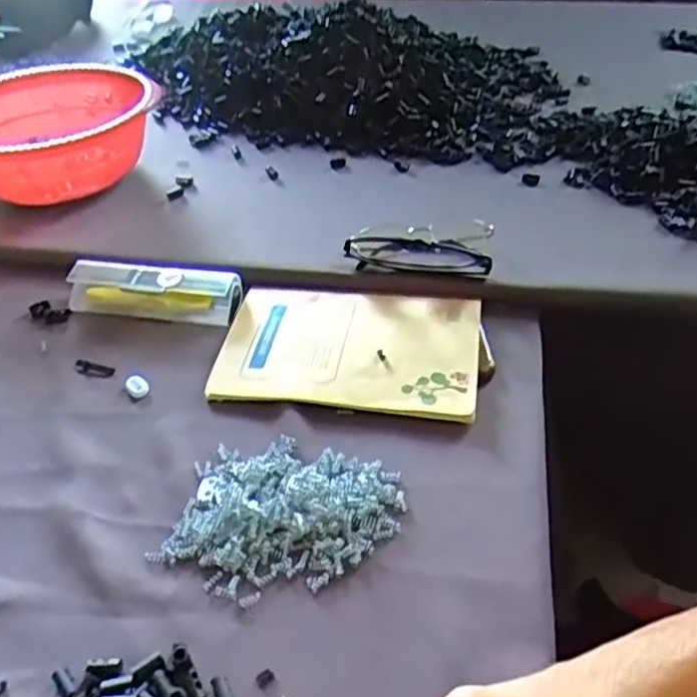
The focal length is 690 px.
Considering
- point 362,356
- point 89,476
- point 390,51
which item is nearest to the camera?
point 89,476

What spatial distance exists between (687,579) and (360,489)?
64.1 centimetres

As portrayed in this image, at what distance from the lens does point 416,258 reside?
629mm

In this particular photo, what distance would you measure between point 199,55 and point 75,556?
758 millimetres

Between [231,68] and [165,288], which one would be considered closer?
[165,288]

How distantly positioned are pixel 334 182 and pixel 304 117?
125 mm

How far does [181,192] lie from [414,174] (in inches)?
10.31

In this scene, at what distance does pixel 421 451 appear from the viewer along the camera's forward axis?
1.615 ft

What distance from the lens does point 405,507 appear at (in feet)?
1.508

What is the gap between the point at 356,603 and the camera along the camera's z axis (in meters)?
0.414

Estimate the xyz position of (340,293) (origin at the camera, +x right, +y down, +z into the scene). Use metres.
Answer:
(-0.007, -0.049, 0.615)

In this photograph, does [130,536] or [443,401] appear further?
[443,401]

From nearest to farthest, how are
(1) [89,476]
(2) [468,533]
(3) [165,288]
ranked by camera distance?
(2) [468,533], (1) [89,476], (3) [165,288]

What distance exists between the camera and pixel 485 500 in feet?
1.518

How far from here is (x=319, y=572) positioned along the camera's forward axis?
1.386ft

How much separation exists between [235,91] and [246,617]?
712 millimetres

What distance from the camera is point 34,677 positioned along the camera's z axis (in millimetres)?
382

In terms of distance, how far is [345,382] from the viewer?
534mm

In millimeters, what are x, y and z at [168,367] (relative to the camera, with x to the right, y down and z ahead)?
(-152, 16, 583)

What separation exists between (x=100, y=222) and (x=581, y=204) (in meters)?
0.512

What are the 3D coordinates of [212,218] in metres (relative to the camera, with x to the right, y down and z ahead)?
(-0.166, -0.159, 0.847)

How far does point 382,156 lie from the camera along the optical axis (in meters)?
0.818

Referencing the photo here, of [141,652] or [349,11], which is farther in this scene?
[349,11]
